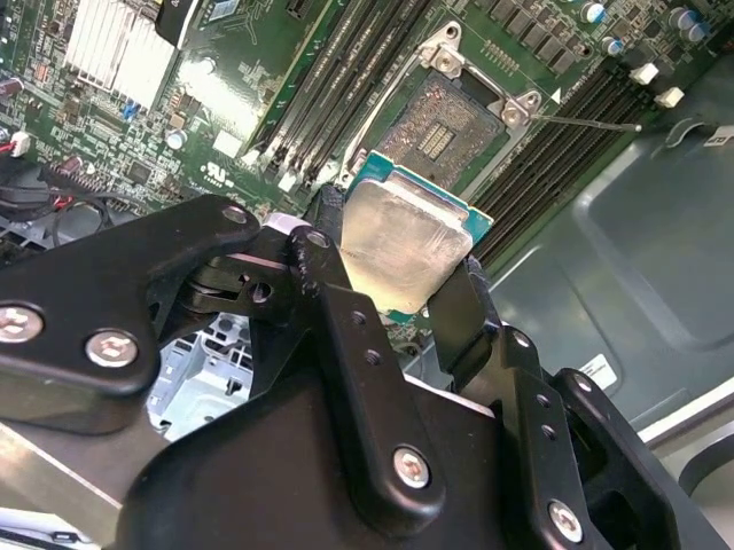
In this image, the depth of the spot at pixel column 576, row 297 is roughly 23.6 cm.
The image puts the spot at pixel column 474, row 143 at a depth of 25.1 cm.
The nearer to the camera, of the spot at pixel column 28, row 363 and the spot at pixel column 337, row 118, is the spot at pixel column 28, row 363.
